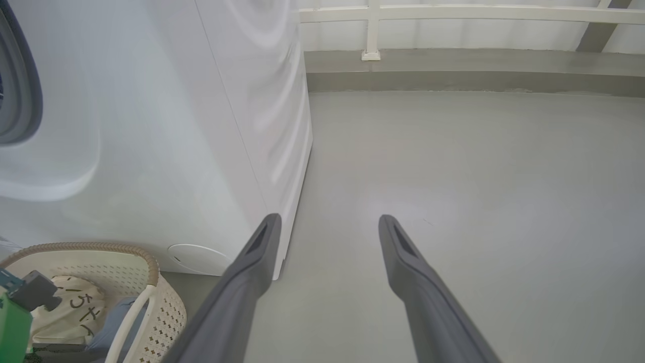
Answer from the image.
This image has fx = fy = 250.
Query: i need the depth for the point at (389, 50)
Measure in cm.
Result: Roughly 104.4 cm from the viewpoint.
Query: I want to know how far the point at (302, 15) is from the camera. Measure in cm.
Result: That's 92.0 cm.
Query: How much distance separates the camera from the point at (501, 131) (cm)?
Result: 71.8 cm from the camera.
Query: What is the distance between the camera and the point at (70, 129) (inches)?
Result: That's 9.6 in.
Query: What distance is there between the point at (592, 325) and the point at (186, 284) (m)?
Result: About 0.677 m, straight-line.
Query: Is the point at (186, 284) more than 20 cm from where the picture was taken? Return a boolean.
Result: true
